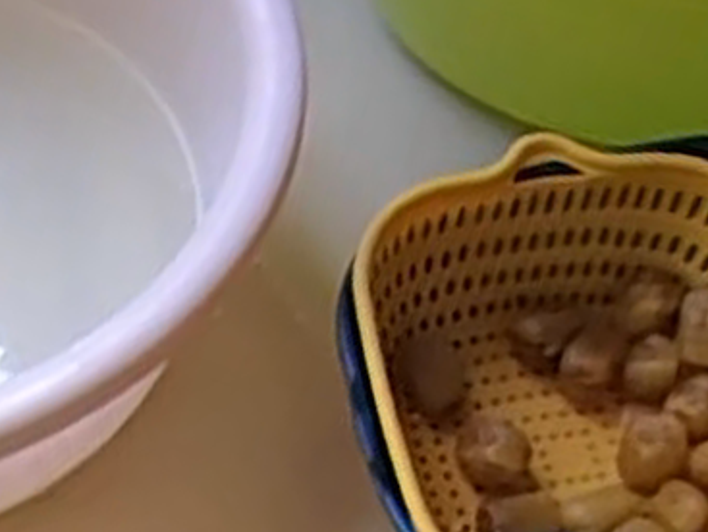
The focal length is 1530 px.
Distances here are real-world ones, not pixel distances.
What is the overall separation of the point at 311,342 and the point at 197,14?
0.159m

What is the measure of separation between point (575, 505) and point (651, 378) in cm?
7.6

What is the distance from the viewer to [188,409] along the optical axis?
666 millimetres

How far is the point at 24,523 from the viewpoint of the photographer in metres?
0.628

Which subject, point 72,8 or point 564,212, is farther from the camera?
point 72,8

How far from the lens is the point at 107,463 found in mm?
646

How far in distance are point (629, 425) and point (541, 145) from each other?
126 mm

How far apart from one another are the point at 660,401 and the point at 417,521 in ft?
0.575

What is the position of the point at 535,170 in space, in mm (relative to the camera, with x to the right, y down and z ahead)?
(76, -40, 649)

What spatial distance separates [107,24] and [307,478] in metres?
0.236

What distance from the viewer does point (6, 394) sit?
0.504 meters

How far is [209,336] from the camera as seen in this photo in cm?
69.4

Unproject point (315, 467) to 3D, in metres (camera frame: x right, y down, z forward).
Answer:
(-0.017, 0.089, 0.670)

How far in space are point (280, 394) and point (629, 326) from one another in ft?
0.517

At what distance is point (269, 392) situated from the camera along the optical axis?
0.688 meters

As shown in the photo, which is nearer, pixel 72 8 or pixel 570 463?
pixel 570 463

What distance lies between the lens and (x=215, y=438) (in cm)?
66.5

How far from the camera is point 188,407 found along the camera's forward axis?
0.666m

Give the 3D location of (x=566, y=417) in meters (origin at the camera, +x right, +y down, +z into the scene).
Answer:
(0.092, 0.066, 0.665)

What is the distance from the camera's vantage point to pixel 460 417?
0.655 metres

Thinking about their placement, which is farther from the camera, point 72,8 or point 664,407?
point 72,8
